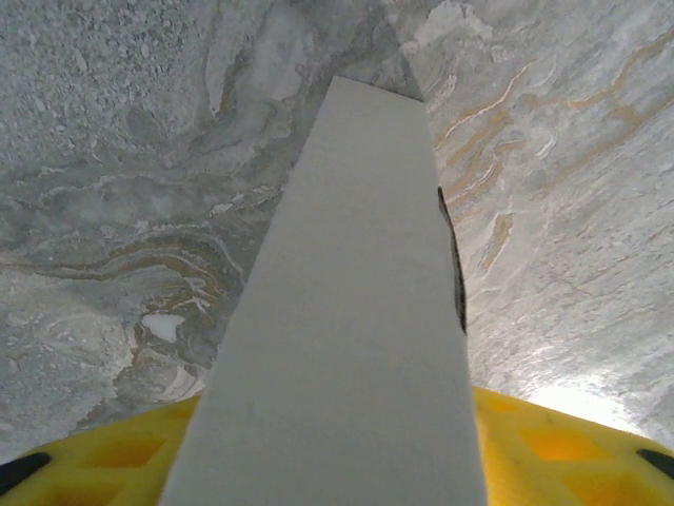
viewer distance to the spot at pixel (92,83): 12.2 cm
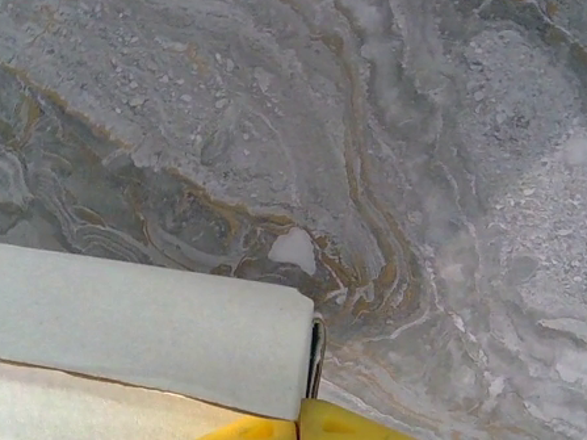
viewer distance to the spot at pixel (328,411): 8.5 cm
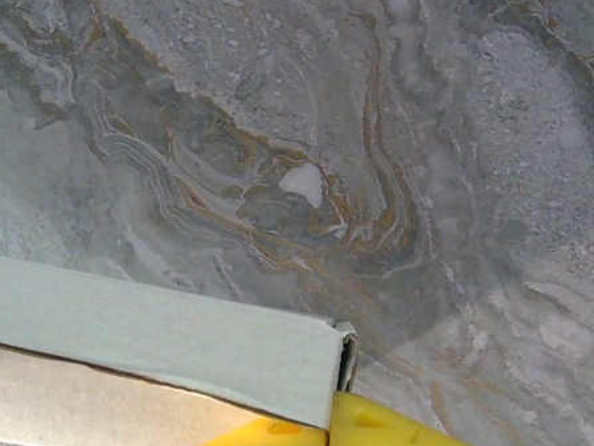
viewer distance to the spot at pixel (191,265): 23.6 cm
